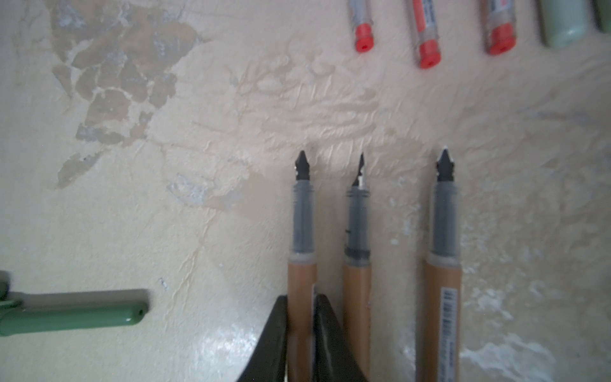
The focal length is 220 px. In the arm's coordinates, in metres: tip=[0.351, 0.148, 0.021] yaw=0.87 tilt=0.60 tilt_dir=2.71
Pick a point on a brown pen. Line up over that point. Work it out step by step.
Brown pen: at (444, 271)
Spot straight below the gripper: (299, 311)
Offset right in the image ≈ 0.057 m
Offset up in the image ≈ 0.019 m
Image right, in the arm's axes = (cos(yaw), sin(yaw)) = (cos(0.87), sin(0.87)) = (0.645, 0.764)
Image up, in the arm's axes = (-sin(yaw), cos(yaw)) = (-0.764, 0.645)
Move = offset right * image right + offset up * image up = 0.057 * (0.645, 0.764) + 0.019 * (-0.764, 0.645) = (0.022, 0.056) m
New position = tip + move = (0.351, 0.148) + (0.022, 0.056) = (0.373, 0.204) m
Length of the move = sqrt(0.022^2 + 0.056^2) = 0.060 m
Lined up to begin with (within 0.02 m)? 0.060 >= 0.02, so no
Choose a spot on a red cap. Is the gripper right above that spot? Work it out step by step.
Red cap: at (503, 35)
Spot straight below the gripper: (299, 311)
Offset right in the image ≈ 0.085 m
Offset up in the image ≈ 0.107 m
Image right, in the arm's axes = (cos(yaw), sin(yaw)) = (cos(0.87), sin(0.87)) = (0.645, 0.764)
Image up, in the arm's axes = (-sin(yaw), cos(yaw)) = (-0.764, 0.645)
Move = offset right * image right + offset up * image up = 0.085 * (0.645, 0.764) + 0.107 * (-0.764, 0.645) = (-0.027, 0.134) m
New position = tip + move = (0.351, 0.148) + (-0.027, 0.134) = (0.324, 0.282) m
Length of the move = sqrt((-0.027)^2 + 0.134^2) = 0.137 m
Lined up (within 0.02 m)? 0.137 >= 0.02, so no
